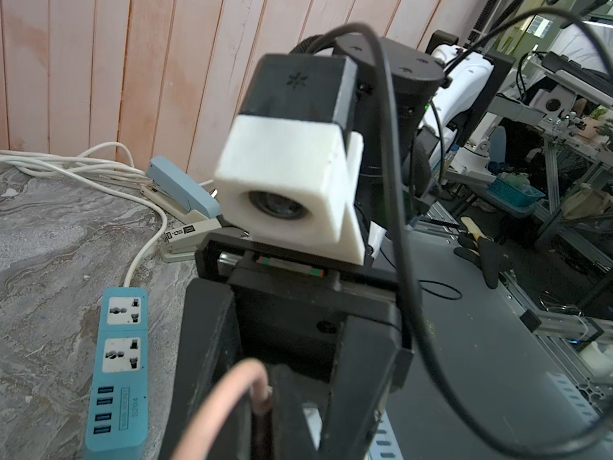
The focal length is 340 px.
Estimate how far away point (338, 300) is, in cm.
13.5
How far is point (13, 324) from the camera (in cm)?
35.7
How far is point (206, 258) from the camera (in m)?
0.162
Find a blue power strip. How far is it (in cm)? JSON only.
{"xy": [118, 396], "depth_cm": 30.8}
